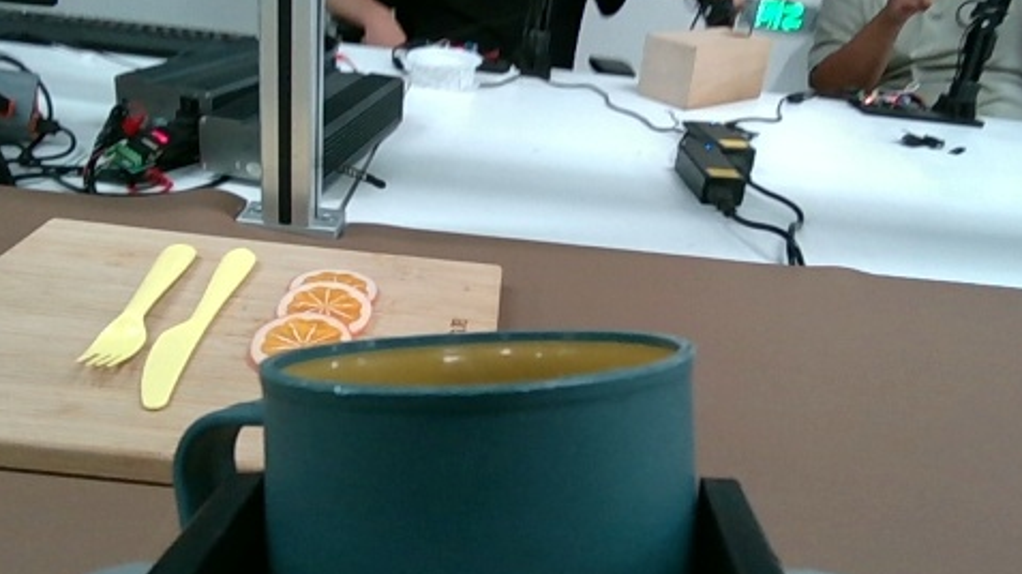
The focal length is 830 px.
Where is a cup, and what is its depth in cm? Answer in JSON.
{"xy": [478, 495], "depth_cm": 11.5}
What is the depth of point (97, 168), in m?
0.716
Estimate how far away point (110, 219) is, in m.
0.637
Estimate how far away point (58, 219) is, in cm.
59.5
